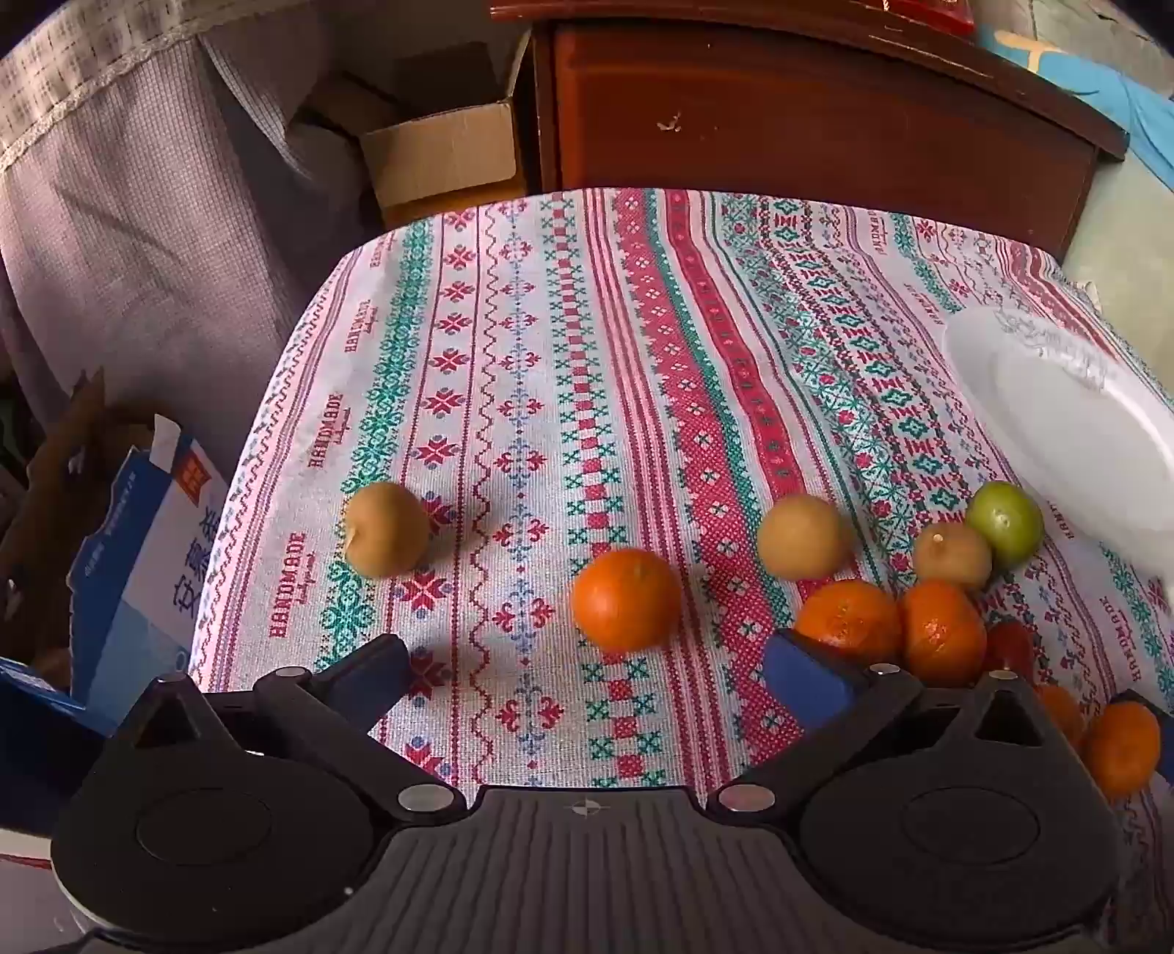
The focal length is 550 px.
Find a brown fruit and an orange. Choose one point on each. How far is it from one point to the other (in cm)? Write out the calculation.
Brown fruit: pixel (386, 529), depth ≈ 15.8 cm
Orange: pixel (626, 599), depth ≈ 14.2 cm
Gap in the image plane ≈ 7.3 cm
Depth gap = 15.8 - 14.2 = 1.6 cm
Total distance = √(gap in the image plane² + depth gap²) = √(7.3² + 1.6²) = 7.5 cm
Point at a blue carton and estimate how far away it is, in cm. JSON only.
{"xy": [147, 557], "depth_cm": 29.6}
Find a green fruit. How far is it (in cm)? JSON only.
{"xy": [1004, 514], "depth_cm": 15.2}
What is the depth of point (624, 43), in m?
0.216
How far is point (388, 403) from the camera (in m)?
0.219
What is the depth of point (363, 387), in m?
0.225
